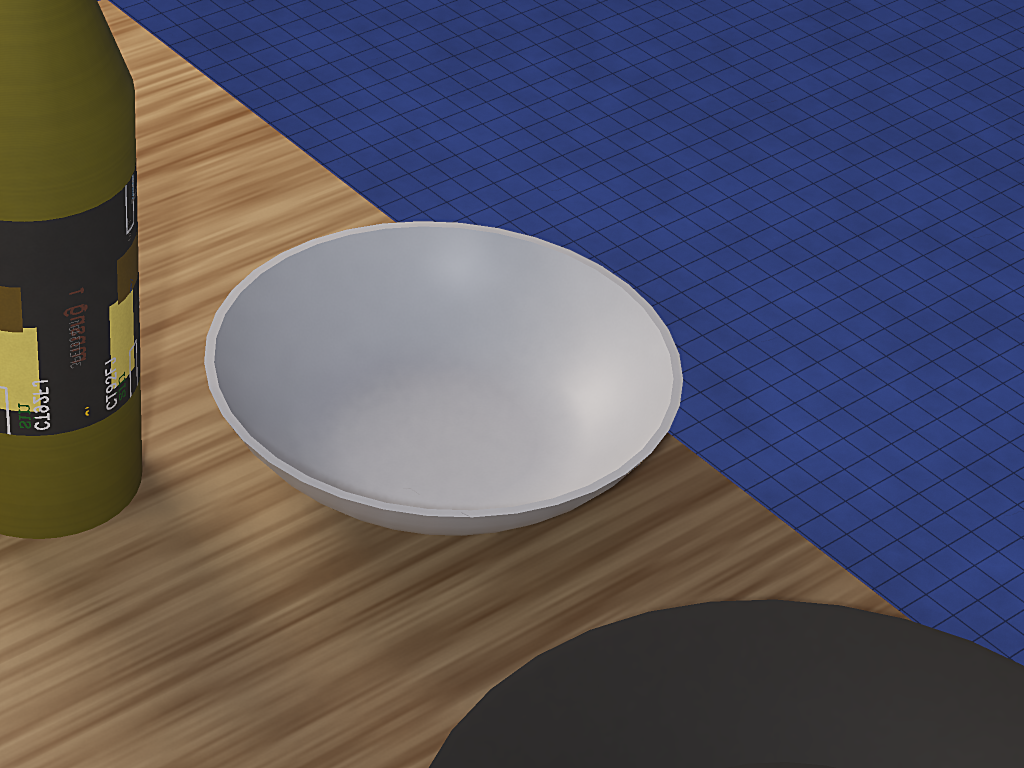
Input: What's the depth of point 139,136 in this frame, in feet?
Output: 3.0 feet
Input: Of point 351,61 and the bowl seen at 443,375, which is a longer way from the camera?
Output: point 351,61
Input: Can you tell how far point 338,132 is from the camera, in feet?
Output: 7.8 feet
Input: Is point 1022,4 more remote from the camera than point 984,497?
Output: yes
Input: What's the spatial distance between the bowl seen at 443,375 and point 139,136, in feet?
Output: 0.6 feet
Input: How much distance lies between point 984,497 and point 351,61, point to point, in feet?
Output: 2.7 feet
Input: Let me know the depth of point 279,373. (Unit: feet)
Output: 2.6 feet
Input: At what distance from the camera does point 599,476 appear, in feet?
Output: 2.5 feet
